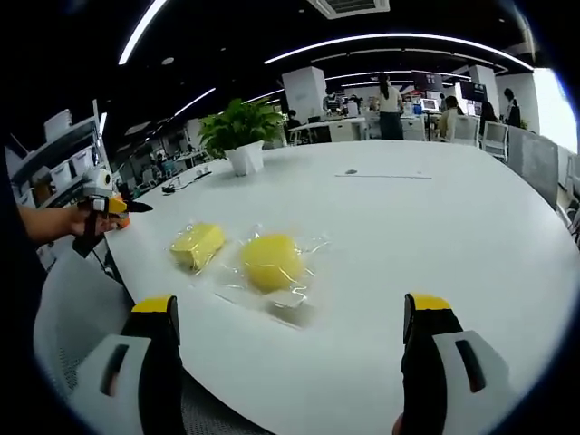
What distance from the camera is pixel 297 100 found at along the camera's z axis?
15.528 feet

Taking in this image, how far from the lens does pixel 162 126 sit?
190.85 inches

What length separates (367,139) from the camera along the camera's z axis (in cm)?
287.5

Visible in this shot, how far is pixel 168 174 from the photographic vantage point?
195.82 inches

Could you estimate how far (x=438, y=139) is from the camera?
2.554 metres

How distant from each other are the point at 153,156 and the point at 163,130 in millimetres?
930

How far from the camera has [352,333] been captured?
0.157m

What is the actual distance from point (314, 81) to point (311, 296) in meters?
5.565

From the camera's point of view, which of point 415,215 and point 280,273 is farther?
point 415,215

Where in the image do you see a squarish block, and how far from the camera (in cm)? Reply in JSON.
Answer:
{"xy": [196, 244], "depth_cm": 31.2}

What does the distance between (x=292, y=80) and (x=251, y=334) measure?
5.843 m

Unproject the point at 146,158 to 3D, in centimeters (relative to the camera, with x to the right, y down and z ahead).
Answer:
(-474.4, -184.5, 472.6)

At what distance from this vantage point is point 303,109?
4.800 meters

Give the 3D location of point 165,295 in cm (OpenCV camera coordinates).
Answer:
(-21.4, 13.8, 25.1)

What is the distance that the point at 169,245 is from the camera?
405 millimetres

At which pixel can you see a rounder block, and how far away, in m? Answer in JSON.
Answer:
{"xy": [271, 262], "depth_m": 0.232}

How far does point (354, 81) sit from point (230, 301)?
265.11 inches

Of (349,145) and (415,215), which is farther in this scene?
(349,145)

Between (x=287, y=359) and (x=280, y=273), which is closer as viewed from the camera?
(x=287, y=359)
